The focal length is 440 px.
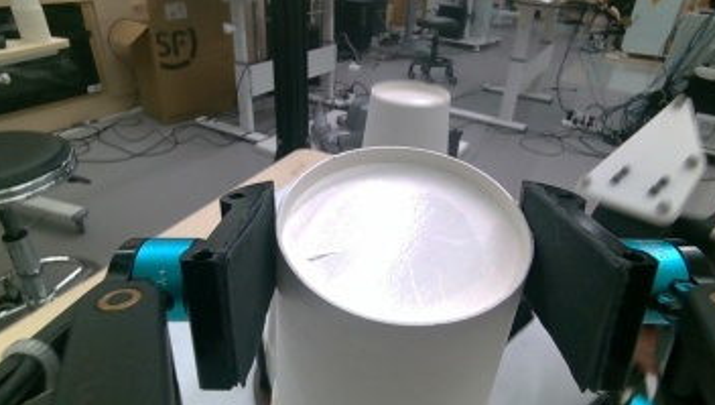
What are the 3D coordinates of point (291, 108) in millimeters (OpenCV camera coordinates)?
(-206, -293, 1384)

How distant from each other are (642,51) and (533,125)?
2720 mm

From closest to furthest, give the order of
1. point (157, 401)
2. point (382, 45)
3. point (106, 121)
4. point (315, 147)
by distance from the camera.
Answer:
point (157, 401)
point (315, 147)
point (106, 121)
point (382, 45)

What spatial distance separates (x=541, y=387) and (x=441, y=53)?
13.692 feet

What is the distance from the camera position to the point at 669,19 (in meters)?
4.241

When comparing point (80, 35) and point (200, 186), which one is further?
point (80, 35)

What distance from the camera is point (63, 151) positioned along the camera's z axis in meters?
0.935

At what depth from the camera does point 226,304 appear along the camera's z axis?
0.072 metres

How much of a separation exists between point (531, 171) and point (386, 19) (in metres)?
2.528

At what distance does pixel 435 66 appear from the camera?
3530 millimetres

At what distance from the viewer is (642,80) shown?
145.38 inches

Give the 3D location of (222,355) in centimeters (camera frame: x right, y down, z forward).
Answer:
(-2.3, 2.6, 7.4)

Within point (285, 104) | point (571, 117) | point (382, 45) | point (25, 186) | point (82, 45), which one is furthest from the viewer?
point (382, 45)

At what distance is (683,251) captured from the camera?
0.260 ft

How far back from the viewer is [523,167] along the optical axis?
218.6cm

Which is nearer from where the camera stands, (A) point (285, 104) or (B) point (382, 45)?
(A) point (285, 104)

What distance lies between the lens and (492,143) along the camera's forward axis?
8.027 feet

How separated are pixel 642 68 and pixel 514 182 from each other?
119.59 inches

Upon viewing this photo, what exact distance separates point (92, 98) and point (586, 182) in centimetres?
267.1

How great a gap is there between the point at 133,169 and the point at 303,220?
6.862ft

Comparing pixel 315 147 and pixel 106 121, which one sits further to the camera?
pixel 106 121

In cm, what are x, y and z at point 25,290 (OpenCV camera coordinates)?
(-80.7, 21.2, 105.5)

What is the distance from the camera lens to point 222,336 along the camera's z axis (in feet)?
0.240
